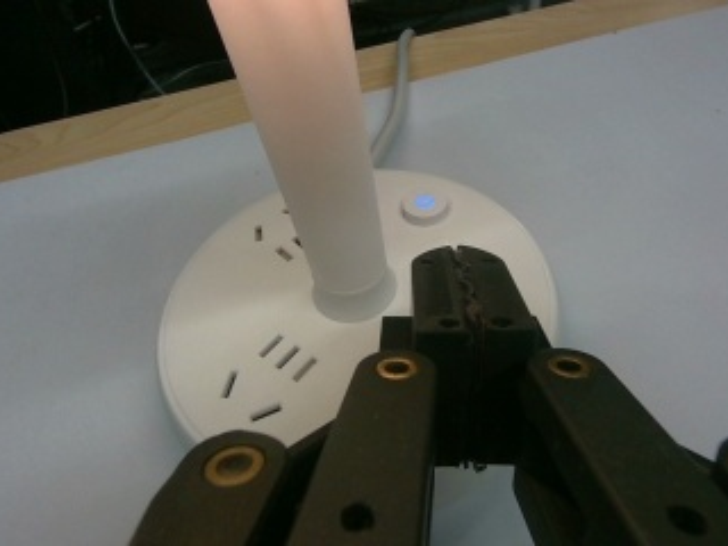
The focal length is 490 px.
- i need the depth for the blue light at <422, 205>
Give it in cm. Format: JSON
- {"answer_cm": 15.8}
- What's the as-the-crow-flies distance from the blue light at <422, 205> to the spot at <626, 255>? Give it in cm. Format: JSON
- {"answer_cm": 8.0}
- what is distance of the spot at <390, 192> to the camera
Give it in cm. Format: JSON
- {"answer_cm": 16.8}
